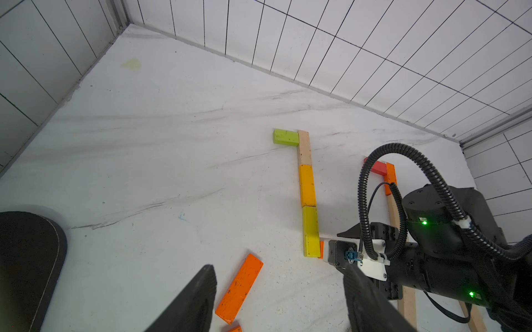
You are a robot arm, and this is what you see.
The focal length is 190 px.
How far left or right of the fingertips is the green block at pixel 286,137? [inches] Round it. right: 1 inch
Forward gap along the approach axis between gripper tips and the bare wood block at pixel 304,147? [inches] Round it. 14 inches
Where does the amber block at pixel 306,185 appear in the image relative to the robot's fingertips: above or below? above
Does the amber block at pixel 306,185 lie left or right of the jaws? right
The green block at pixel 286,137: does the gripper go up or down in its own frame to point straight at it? down
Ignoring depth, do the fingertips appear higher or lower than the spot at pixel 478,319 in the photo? higher
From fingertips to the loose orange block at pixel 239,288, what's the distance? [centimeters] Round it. 24 centimeters
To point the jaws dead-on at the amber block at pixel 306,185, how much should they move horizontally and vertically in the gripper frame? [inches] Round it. right: 3 inches / down: 5 inches
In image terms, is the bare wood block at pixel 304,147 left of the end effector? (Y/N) N
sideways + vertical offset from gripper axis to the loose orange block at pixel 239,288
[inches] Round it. left: 2 inches / down: 8 inches
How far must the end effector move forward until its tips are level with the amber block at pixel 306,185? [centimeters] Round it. 28 centimeters
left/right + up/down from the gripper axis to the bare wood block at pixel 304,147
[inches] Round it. right: 3 inches / down: 3 inches
